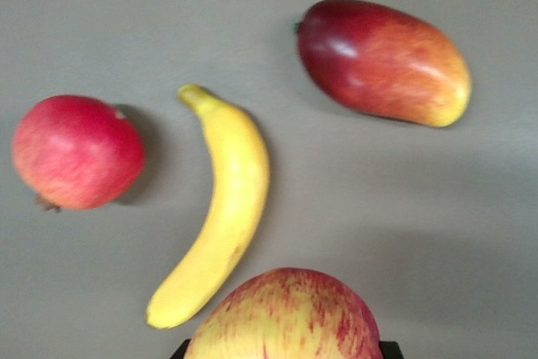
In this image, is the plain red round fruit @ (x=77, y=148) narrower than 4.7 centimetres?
No.
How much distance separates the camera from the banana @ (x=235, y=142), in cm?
I'd say 27.8 centimetres.
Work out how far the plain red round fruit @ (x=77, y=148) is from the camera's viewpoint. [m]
Approximately 0.251 metres.
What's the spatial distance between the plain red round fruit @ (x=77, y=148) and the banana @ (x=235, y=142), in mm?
Close to 99 millimetres.
